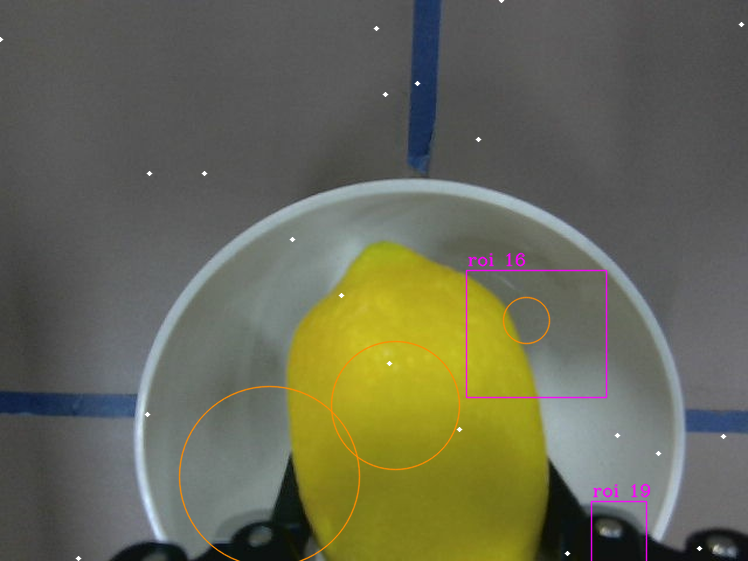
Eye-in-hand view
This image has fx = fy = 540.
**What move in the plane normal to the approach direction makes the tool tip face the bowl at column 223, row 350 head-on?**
left: 2.4 inches, up: 1.3 inches

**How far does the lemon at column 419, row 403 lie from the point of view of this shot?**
4.8 inches

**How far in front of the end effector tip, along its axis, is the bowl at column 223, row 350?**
0.8 inches

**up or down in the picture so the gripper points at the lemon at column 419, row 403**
up

